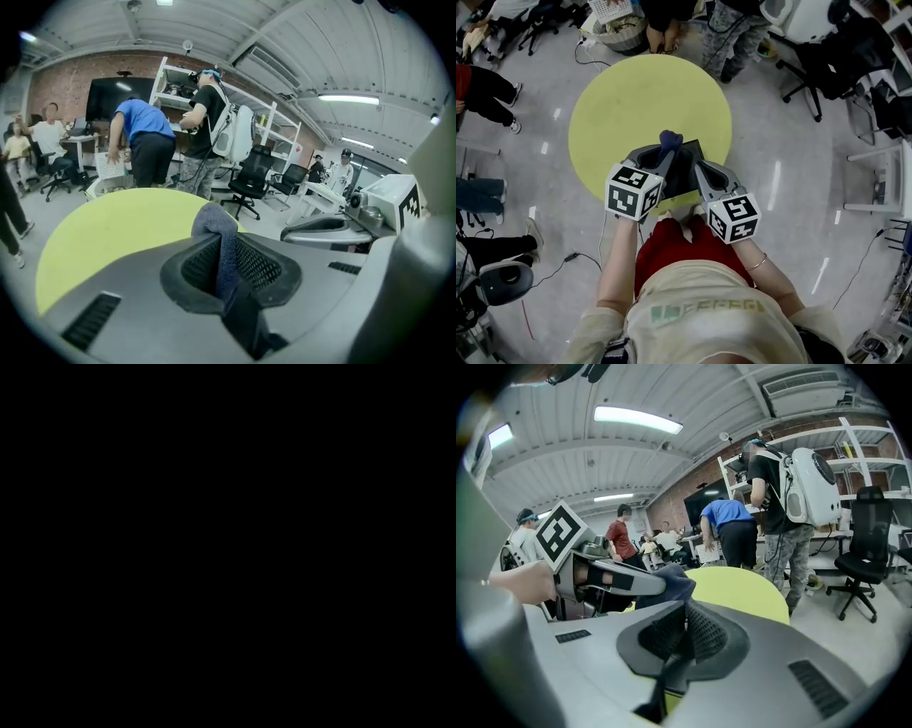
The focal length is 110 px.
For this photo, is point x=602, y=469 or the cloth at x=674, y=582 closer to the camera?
the cloth at x=674, y=582
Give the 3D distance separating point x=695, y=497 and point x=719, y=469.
about 3.1 ft
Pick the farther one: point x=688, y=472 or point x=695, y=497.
point x=688, y=472
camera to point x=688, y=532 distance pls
about 9.9 ft
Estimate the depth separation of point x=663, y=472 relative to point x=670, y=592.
about 9.8 ft
